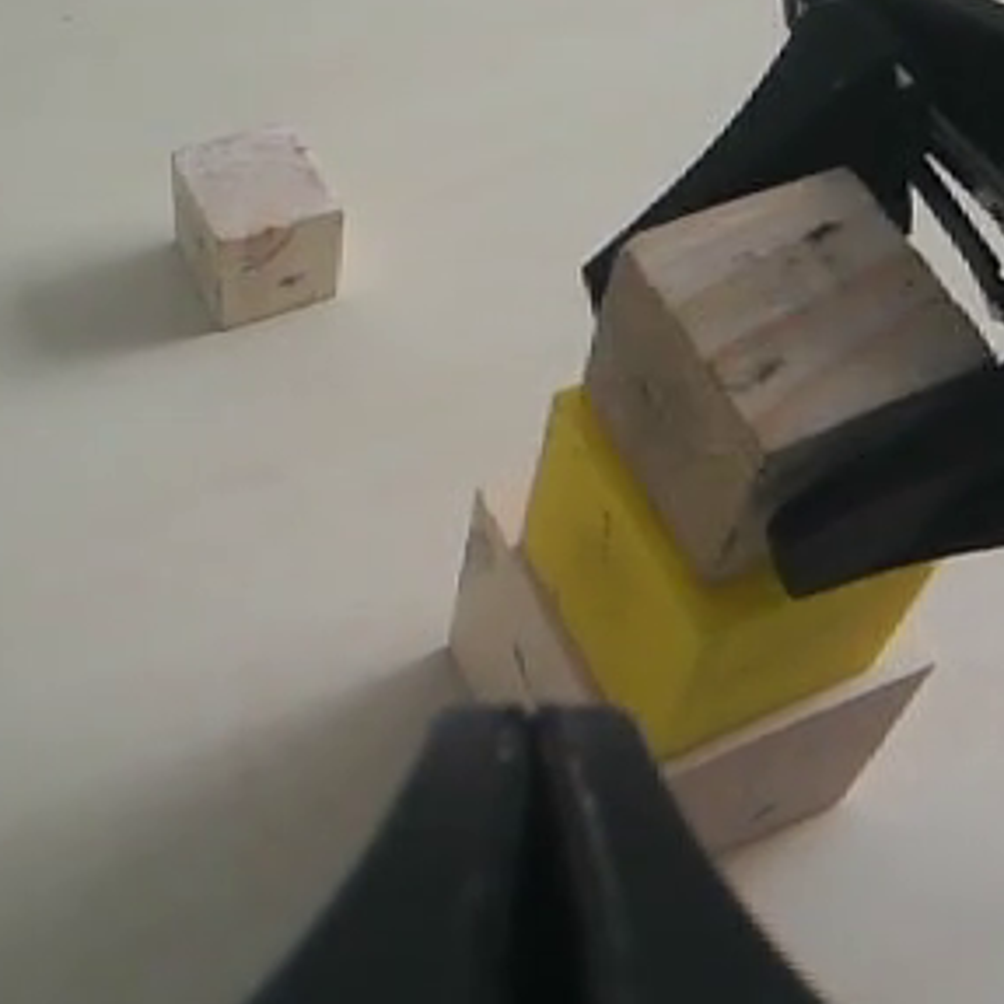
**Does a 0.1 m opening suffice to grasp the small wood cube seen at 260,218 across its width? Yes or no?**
yes

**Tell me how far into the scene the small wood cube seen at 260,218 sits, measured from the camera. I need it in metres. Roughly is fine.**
0.49 m

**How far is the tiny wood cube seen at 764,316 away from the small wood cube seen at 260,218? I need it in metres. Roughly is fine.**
0.23 m

